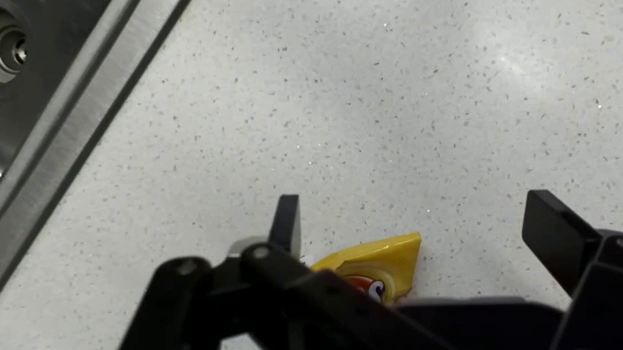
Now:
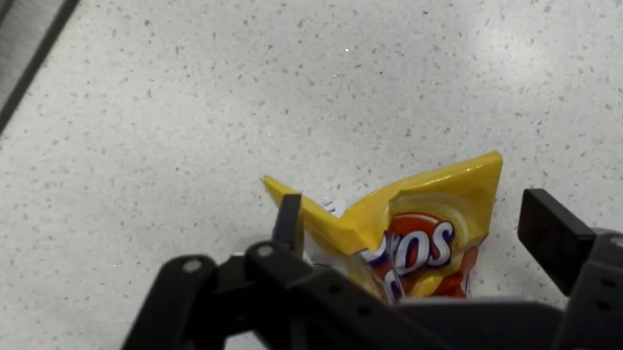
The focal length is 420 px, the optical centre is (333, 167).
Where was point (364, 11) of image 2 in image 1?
[327, 116]
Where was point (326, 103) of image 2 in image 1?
[298, 181]
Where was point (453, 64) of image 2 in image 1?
[391, 157]
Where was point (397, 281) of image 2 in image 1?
hidden
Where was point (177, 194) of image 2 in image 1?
[188, 241]
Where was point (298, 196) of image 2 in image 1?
on the gripper
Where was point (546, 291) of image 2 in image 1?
hidden
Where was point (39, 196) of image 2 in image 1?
[88, 237]
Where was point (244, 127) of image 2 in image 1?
[238, 195]
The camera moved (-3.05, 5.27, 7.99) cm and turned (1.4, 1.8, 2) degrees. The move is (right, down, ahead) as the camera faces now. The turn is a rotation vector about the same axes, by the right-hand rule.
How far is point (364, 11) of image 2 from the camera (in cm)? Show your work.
Same point in image 1: (327, 116)
Lens distortion: small
Corrected for the turn = (327, 116) rotated by (-1.4, -1.8, -2) degrees = (312, 127)
Parallax in y = 127 - 11 = 116 px
Pixels from centre = 127 - 167 = -40 px
Depth = (focal length · move down - pixels from centre · move ahead) / parallax = (420 · 5.27 - (-40) · 7.99) / 116 = (2213.4 - (-319.6)) / 116 = 2533 / 116 = 21.8 cm
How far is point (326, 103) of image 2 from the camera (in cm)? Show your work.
Same point in image 1: (298, 181)
Lens distortion: small
Corrected for the turn = (298, 181) rotated by (-1.4, -1.8, -2) degrees = (285, 193)
Parallax in y = 193 - 103 = 90 px
Pixels from centre = 193 - 167 = 26 px
Depth = (focal length · move down - pixels from centre · move ahead) / parallax = (420 · 5.27 - 26 · 7.99) / 90 = (2213.4 - 207.74) / 90 = 2005.66 / 90 = 22.3 cm
